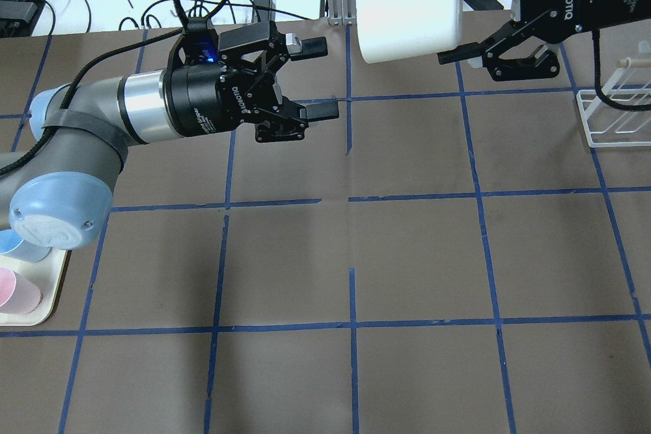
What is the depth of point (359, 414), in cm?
72.4
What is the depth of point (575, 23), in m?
0.387
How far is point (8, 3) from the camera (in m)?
1.241
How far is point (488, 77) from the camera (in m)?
0.986
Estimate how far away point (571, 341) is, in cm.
75.7
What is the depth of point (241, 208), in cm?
89.4
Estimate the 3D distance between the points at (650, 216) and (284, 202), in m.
0.681
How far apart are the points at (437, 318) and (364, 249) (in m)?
0.177
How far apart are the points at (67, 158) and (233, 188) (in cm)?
49.0
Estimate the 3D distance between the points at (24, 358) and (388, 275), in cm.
65.2
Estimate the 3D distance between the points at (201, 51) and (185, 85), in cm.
8.0
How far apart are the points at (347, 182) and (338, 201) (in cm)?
4.6
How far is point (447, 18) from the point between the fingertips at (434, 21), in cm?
2.1
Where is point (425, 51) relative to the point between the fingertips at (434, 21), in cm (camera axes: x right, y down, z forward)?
-0.8, 2.6, 0.3
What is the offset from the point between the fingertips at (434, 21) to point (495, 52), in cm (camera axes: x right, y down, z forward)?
5.4, 2.8, -0.1
